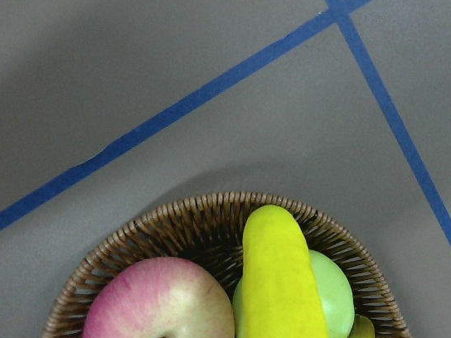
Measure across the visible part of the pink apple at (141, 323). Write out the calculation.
Real size ≈ 7.9 cm
Opposite edges: (84, 323), (233, 323)
Apparent size = 233 - 84 = 149 px
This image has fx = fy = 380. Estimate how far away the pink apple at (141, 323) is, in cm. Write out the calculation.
Distance from the camera = focal length · real size / apparent size = 380 · 7.9 / 149 = 20.1 cm
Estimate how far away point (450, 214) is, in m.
0.30
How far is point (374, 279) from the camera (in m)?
0.25
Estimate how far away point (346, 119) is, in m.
0.28
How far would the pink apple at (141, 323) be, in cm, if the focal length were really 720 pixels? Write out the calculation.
Distance from the camera = focal length · real size / apparent size = 720 · 7.9 / 149 = 38.2 cm
